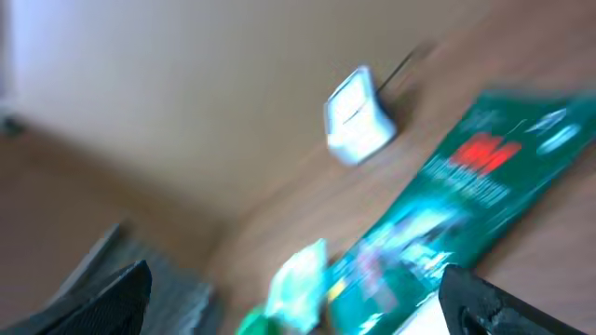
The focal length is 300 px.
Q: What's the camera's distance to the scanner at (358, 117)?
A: The distance from the camera to the scanner at (358, 117) is 46.5 centimetres.
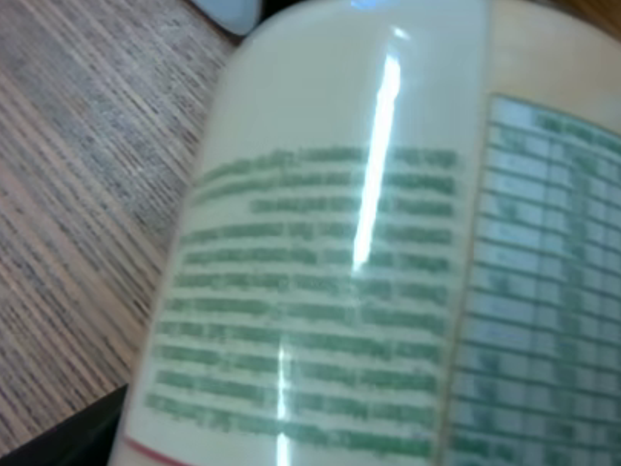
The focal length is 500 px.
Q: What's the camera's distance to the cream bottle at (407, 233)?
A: The distance from the camera to the cream bottle at (407, 233) is 5.4 centimetres.
